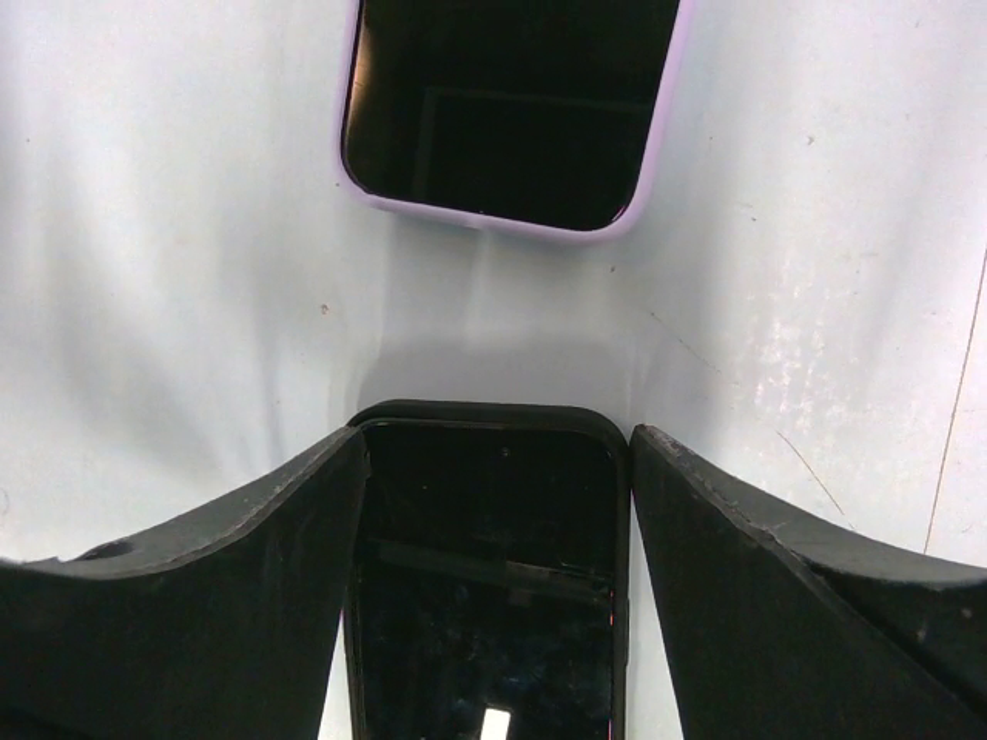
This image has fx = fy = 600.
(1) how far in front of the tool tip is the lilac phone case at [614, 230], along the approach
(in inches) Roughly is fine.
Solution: That'd be 1 in.
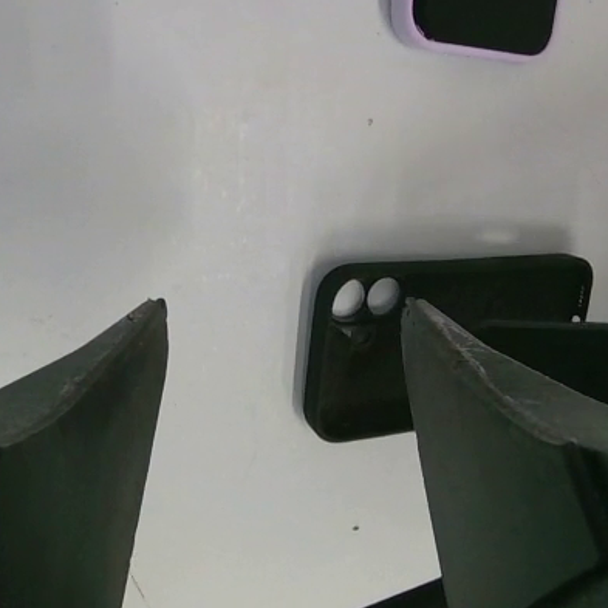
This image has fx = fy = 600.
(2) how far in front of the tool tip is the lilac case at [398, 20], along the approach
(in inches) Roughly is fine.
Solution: That'd be 5 in.
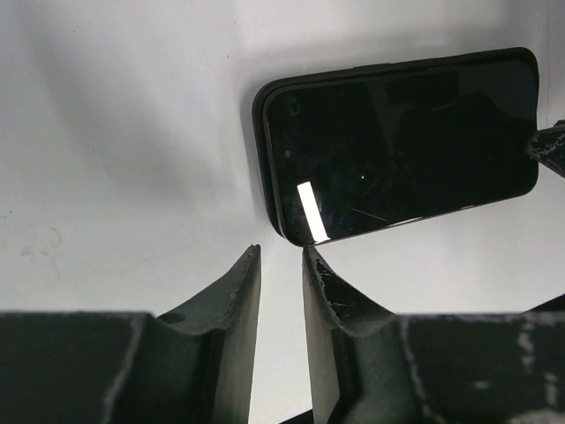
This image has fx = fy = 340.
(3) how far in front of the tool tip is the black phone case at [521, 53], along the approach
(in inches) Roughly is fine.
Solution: That'd be 3 in.
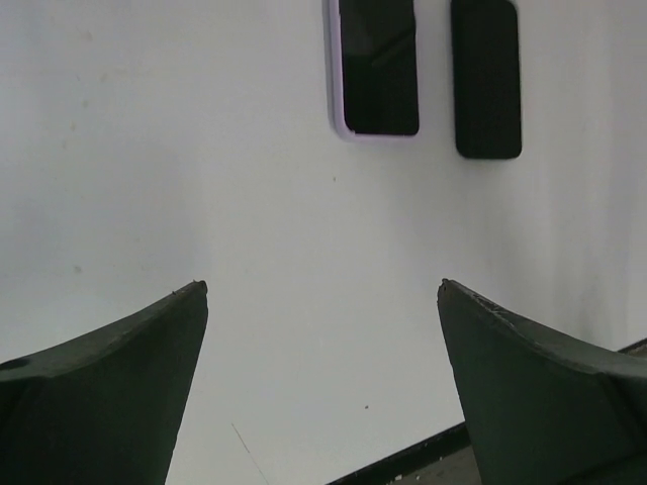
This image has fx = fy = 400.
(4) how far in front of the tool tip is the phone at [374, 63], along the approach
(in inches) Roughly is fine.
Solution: That'd be 8 in.
